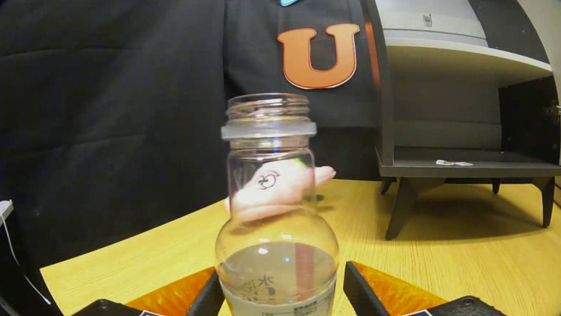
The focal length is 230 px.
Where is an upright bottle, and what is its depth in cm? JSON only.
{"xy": [277, 251], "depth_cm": 9.5}
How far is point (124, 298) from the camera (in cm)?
18.2
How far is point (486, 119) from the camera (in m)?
0.400
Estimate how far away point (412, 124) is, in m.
0.465
